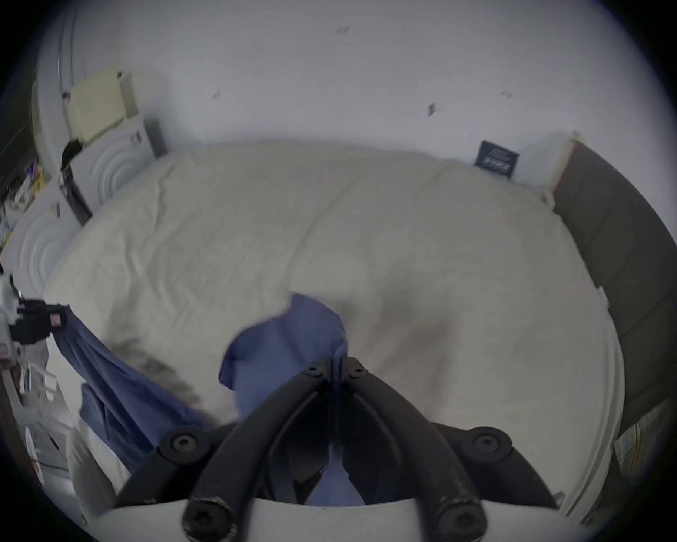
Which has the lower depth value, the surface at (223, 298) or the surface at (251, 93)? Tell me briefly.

That would be the surface at (223, 298).

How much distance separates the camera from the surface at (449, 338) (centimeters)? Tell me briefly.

Close to 24.9 cm.

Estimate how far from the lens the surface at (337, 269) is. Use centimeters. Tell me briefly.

Estimated at 32.4 cm.

